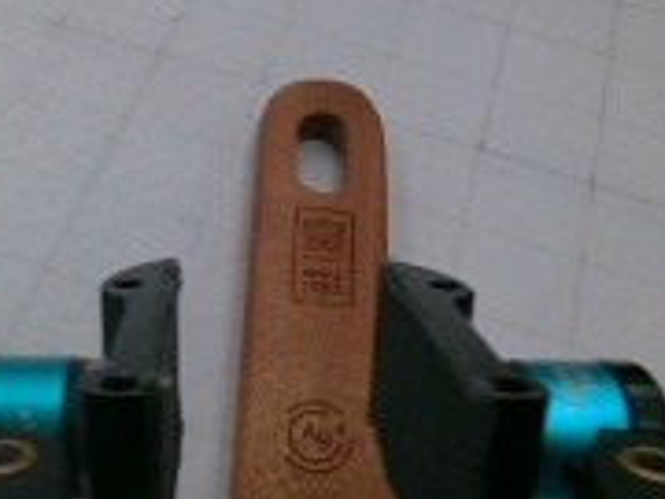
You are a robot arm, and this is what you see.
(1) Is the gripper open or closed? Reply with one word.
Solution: Open
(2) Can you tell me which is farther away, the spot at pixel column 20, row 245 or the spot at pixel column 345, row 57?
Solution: the spot at pixel column 345, row 57
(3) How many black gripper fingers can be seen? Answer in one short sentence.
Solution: There are two black gripper fingers.
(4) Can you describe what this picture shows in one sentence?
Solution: A brown wooden handle with a hole near its rounded end and dark engraved markings lies on a pale surface with grid lines, between the black fingers of a gripper with bright blue parts.
